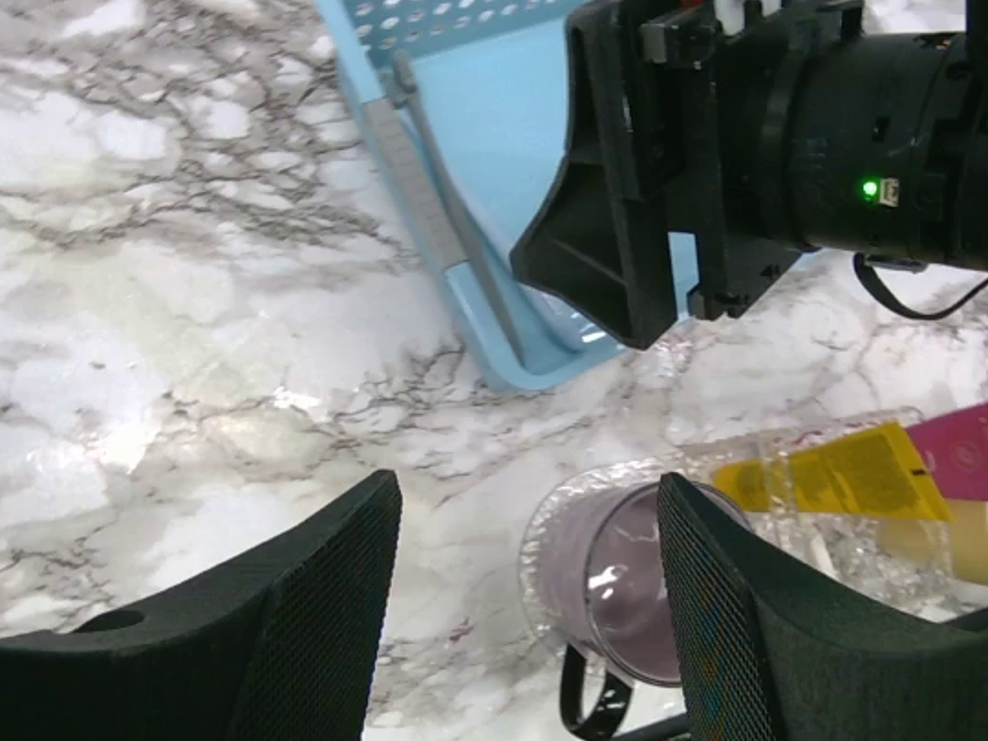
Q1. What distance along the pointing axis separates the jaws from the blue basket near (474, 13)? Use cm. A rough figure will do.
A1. About 33 centimetres.

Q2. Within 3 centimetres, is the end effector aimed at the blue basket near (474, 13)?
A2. No.

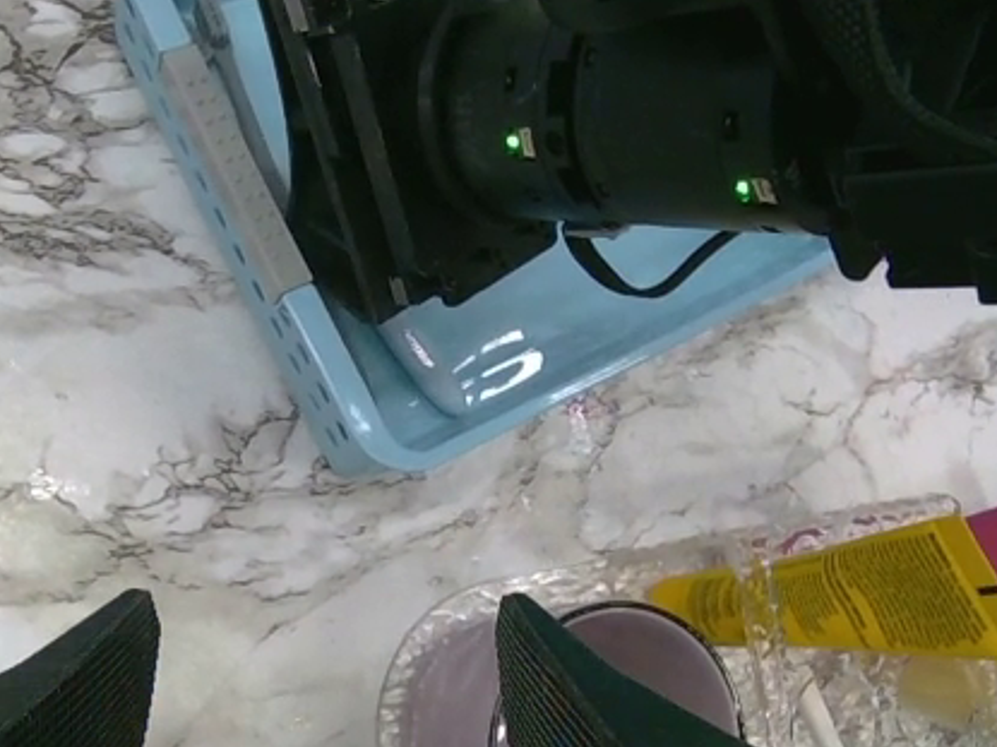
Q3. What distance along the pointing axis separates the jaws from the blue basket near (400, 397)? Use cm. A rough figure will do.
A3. About 19 centimetres.

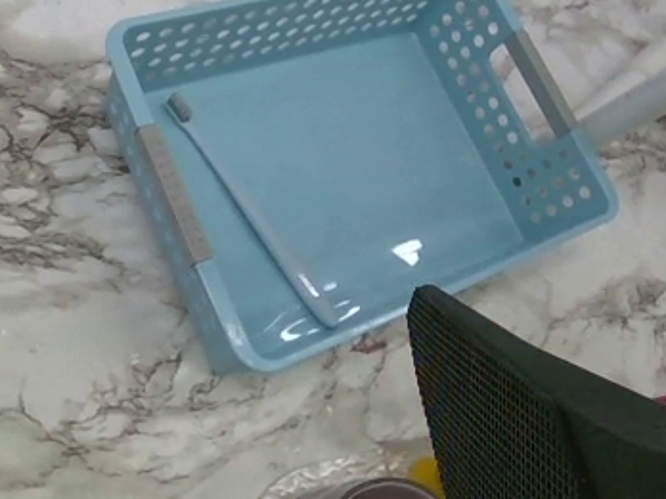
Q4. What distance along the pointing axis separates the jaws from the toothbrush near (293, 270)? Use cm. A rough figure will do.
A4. About 20 centimetres.

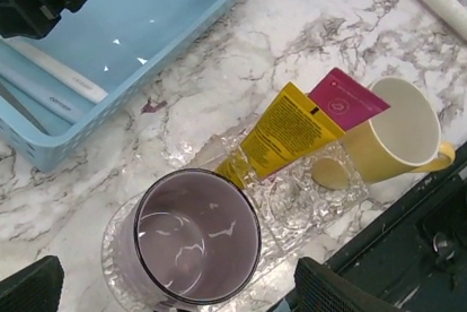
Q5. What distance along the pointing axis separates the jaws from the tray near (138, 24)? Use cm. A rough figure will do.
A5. About 32 centimetres.

